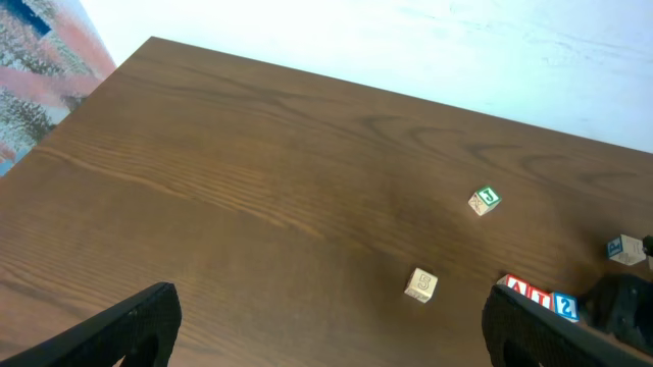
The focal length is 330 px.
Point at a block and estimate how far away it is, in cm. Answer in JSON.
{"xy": [420, 286], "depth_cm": 42.4}
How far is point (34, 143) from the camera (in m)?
0.81
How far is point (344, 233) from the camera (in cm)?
49.2
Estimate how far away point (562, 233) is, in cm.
51.0
